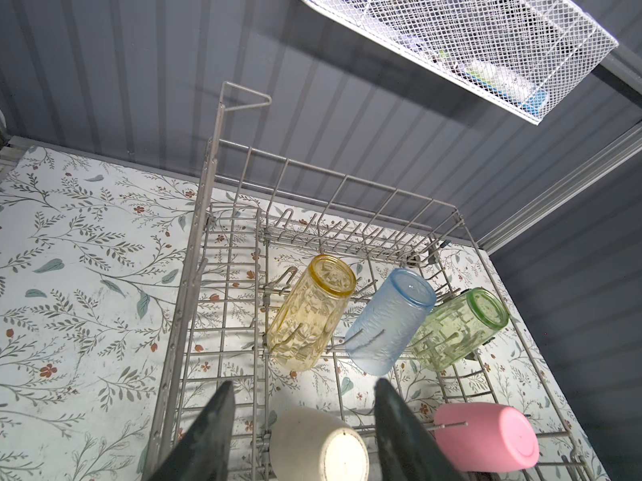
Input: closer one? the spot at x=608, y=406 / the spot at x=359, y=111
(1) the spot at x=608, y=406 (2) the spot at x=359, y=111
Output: (2)
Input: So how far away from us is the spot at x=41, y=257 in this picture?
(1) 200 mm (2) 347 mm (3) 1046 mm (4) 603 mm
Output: (2)
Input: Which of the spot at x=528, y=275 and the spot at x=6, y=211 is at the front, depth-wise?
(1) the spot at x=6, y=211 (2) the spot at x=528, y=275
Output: (1)
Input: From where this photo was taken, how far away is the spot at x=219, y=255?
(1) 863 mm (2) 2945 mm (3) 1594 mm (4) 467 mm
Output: (4)
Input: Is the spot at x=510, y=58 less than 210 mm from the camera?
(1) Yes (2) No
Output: (2)
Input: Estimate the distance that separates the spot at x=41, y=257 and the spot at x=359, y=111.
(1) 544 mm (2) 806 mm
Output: (1)
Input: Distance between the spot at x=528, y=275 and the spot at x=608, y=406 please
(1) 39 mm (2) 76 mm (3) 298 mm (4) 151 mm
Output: (3)
